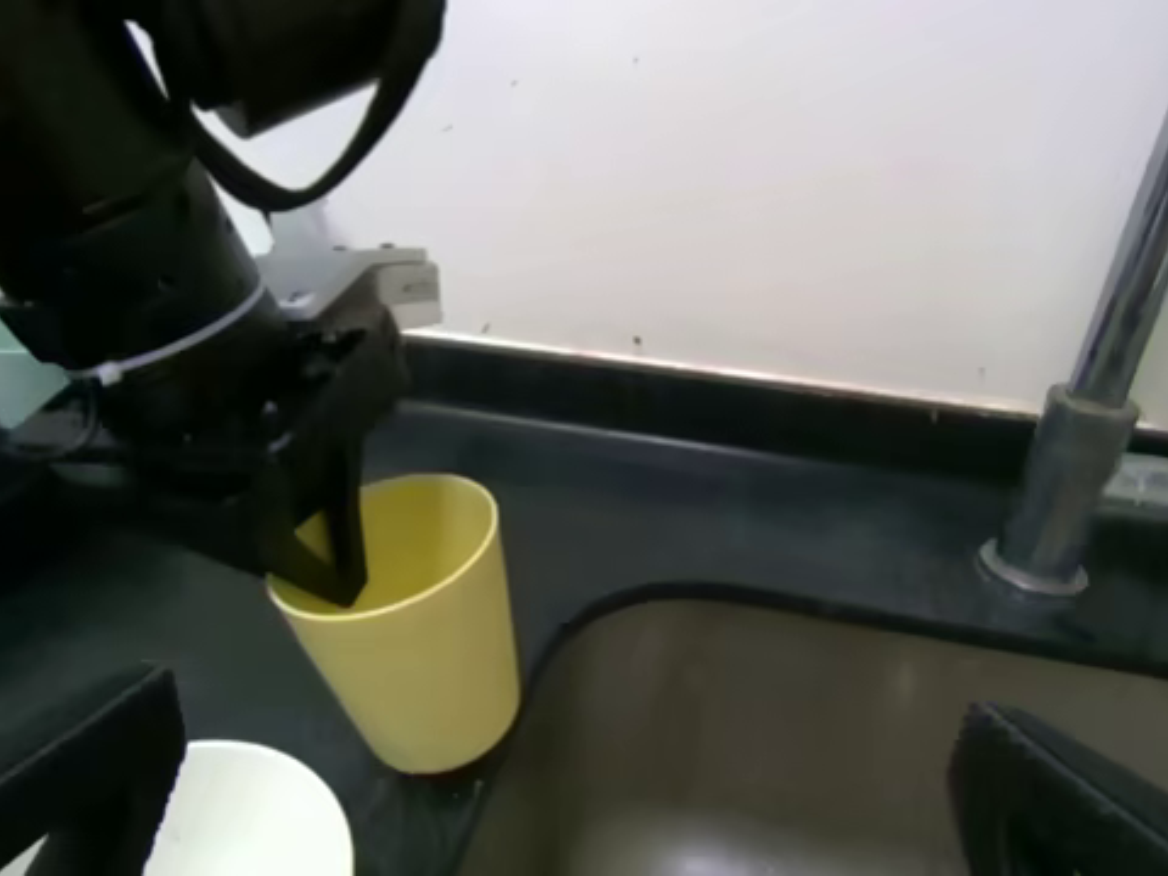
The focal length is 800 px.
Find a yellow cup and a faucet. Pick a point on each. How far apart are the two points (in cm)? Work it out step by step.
Yellow cup: at (410, 653), depth: about 23.8 cm
Faucet: at (1032, 556), depth: about 37.7 cm
Offset across the image: about 26.9 cm
Depth offset = 37.7 - 23.8 = 13.9 cm
Straight-line distance = sqrt(offset across the image^2 + depth offset^2) = sqrt(26.9^2 + 13.9^2) = 30.3 cm
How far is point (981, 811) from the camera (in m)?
0.091
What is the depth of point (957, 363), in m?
0.459
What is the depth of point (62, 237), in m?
0.173
